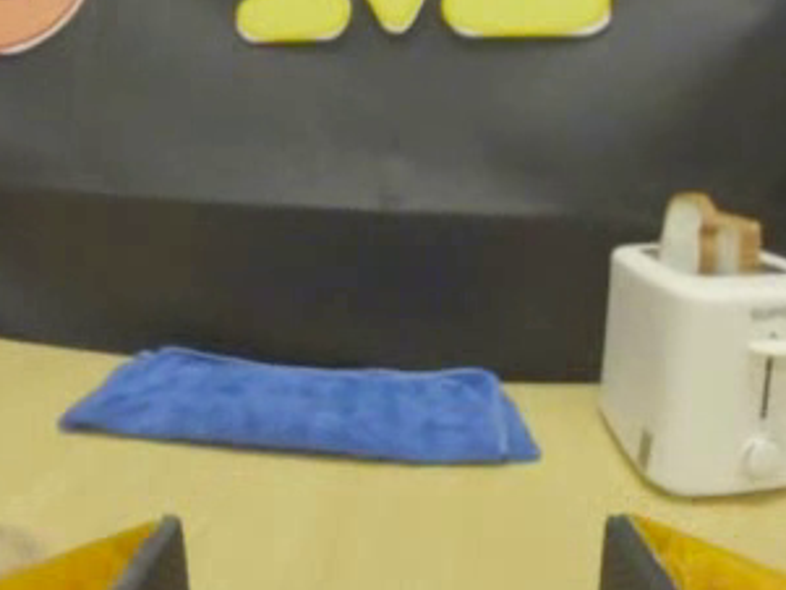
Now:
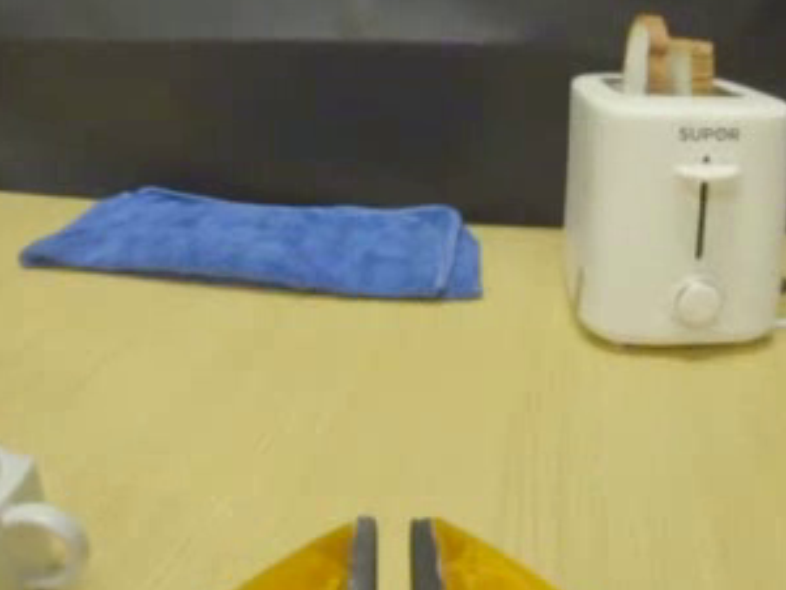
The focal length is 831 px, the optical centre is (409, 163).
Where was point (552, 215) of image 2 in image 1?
[586, 372]
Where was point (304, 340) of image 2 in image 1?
[390, 512]
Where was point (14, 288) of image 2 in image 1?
[64, 457]
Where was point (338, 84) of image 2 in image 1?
[369, 246]
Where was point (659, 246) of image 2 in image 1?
[728, 412]
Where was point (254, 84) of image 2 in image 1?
[281, 242]
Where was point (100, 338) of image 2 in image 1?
[184, 515]
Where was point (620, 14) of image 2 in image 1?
[655, 187]
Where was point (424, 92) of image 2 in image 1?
[456, 255]
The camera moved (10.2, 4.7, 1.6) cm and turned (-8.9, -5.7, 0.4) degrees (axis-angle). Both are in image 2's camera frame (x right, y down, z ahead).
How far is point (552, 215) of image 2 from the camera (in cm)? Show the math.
In image 1: (586, 372)
Lens distortion: too large to triangulate
Estimated depth ≈ 71.5 cm
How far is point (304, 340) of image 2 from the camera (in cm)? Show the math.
In image 1: (390, 512)
Lens distortion: too large to triangulate
Estimated depth ≈ 49.2 cm
